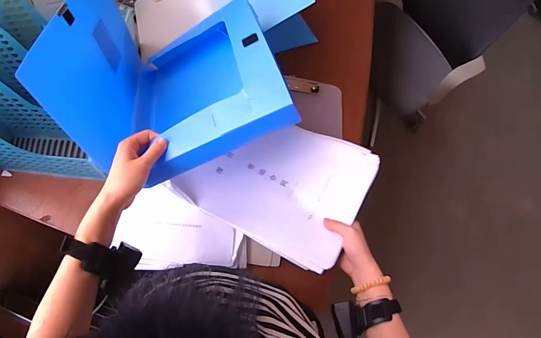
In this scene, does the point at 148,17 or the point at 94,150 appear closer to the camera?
the point at 94,150

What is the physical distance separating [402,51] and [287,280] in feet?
4.019

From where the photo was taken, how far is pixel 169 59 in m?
0.662

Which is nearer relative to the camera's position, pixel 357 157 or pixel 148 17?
pixel 357 157

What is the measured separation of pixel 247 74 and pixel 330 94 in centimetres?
32.6

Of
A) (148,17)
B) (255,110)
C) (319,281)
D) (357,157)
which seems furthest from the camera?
(148,17)

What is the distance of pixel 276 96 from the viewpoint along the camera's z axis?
1.412ft

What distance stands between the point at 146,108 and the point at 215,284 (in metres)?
0.372

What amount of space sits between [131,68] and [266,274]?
0.461 metres

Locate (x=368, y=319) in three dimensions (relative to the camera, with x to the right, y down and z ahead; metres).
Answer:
(0.149, 0.215, 0.465)

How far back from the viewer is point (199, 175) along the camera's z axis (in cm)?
60.0

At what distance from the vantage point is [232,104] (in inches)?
17.51

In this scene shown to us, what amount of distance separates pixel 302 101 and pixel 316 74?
3.79 inches

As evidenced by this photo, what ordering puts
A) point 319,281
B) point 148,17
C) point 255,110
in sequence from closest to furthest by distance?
point 255,110
point 319,281
point 148,17

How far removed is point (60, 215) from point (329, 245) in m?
0.505

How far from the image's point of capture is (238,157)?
0.612 m

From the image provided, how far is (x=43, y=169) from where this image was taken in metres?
0.576

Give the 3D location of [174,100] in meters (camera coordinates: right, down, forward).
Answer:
(-0.176, -0.128, 0.626)

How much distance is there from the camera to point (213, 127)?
439 mm

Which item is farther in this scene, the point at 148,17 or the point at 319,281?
the point at 148,17

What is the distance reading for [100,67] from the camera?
480mm

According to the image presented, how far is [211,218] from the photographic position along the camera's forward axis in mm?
606

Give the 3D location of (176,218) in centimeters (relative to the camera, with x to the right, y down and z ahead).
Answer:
(-16.2, 8.5, 58.8)
